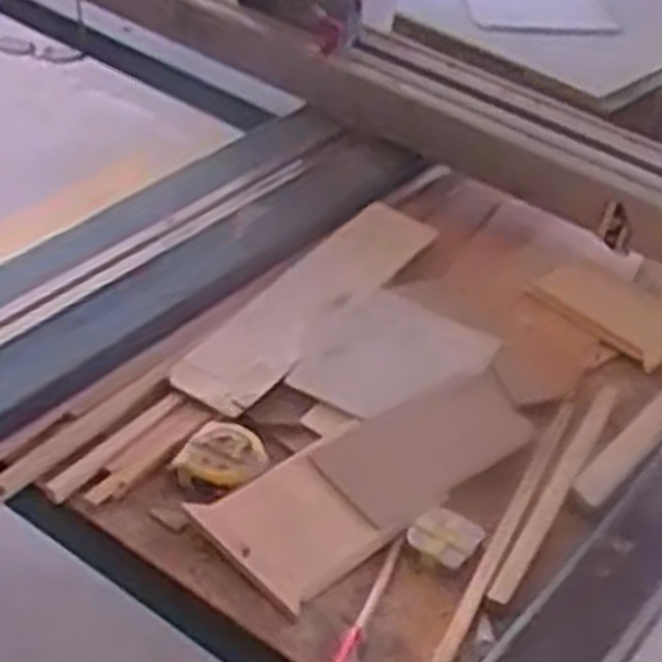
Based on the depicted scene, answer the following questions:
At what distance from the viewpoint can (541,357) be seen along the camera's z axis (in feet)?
2.903

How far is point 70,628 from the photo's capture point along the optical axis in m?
1.572

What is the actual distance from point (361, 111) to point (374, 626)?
56.8 centimetres

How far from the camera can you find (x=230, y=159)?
1.059 m

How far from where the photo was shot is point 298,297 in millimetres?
937

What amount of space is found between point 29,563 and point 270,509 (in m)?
0.901

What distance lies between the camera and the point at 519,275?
3.151ft

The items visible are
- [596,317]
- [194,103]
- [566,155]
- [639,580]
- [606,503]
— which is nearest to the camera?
[639,580]

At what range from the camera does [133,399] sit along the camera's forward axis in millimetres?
844

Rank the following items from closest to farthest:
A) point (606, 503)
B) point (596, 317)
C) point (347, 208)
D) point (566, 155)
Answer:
point (606, 503), point (596, 317), point (347, 208), point (566, 155)

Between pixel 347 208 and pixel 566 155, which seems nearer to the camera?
pixel 347 208

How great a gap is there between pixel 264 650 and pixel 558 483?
0.753 feet

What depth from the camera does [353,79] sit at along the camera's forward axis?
43.48 inches

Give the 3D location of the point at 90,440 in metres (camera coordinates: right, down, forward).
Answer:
(-0.169, 0.078, 0.815)

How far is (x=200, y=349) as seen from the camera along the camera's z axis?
34.91 inches

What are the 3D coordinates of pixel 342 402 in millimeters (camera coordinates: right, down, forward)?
(9, 55, 880)

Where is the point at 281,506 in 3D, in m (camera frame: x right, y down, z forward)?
(-0.034, 0.120, 0.783)

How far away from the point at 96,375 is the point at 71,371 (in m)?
0.019

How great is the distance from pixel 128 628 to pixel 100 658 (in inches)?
2.34

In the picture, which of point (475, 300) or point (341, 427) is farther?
point (475, 300)

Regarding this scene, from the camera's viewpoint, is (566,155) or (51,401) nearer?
(51,401)

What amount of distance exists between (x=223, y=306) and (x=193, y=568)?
24.6 cm

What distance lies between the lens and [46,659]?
158.0 cm
